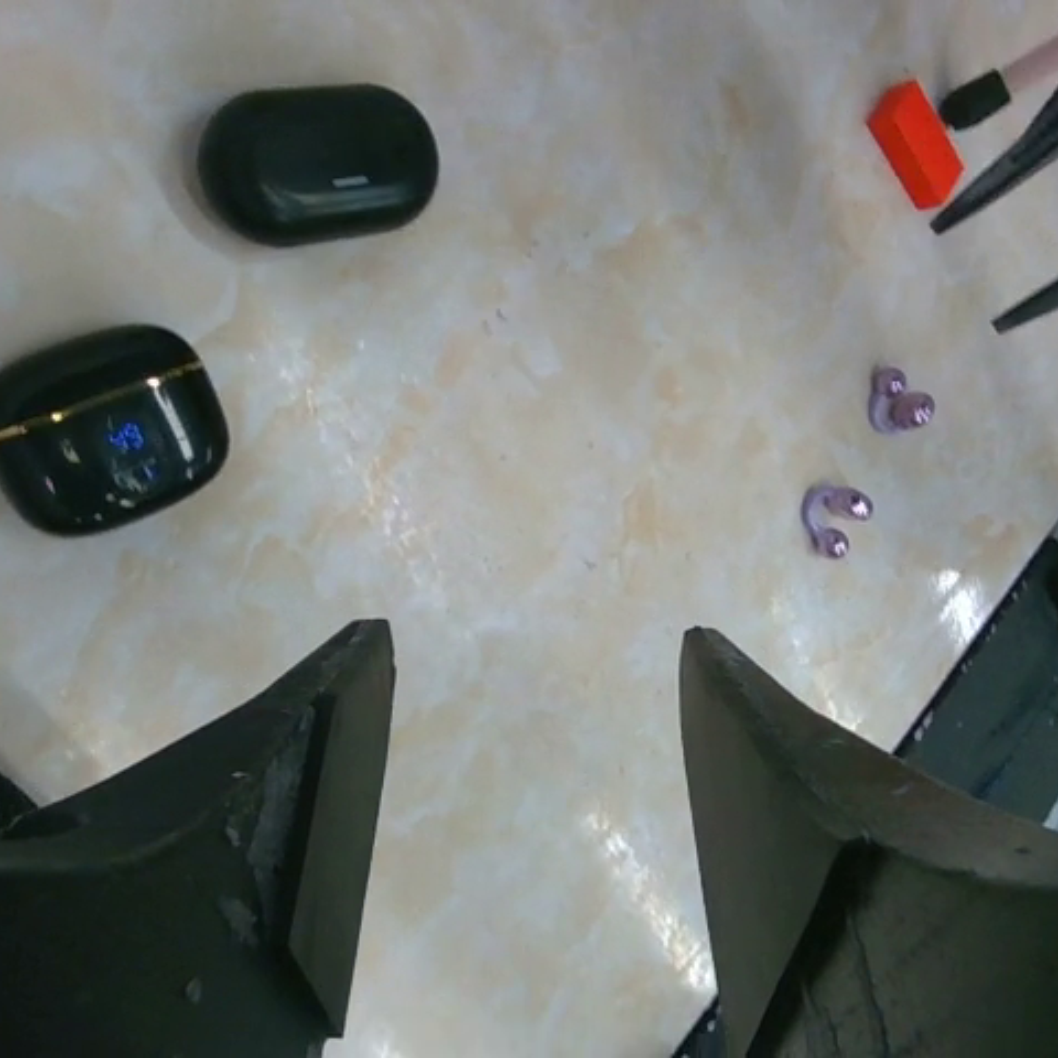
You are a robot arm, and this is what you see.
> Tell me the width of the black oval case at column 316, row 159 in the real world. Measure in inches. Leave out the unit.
1.5
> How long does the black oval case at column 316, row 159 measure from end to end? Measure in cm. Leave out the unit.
6.4
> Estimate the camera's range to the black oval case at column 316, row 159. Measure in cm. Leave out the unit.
24.3
